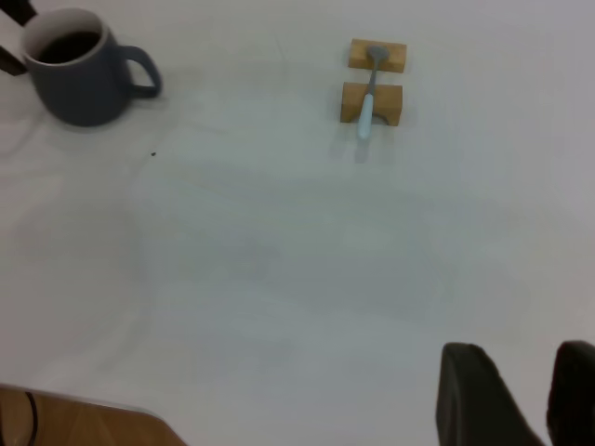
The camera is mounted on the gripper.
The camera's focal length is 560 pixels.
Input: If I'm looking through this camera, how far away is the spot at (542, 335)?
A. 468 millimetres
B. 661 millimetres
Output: A
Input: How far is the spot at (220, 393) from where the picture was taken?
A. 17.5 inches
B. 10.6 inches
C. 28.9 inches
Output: A
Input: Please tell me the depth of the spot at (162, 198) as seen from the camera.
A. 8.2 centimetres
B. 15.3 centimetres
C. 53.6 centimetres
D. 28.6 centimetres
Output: C
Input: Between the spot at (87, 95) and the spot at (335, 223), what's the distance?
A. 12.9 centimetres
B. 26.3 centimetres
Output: B
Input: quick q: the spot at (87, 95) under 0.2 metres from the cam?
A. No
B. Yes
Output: A
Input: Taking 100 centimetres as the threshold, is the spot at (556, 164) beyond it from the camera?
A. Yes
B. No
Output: B
